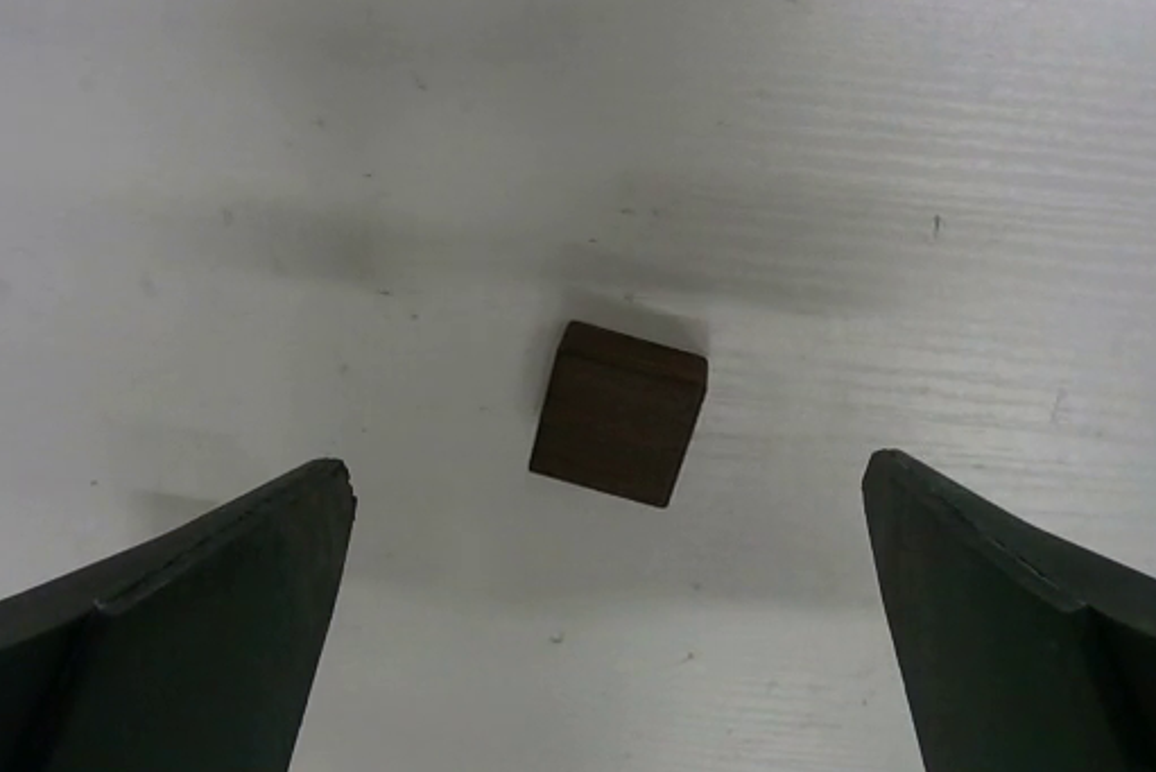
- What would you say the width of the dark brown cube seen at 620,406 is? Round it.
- 3 cm
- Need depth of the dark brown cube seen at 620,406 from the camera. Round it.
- 17 cm
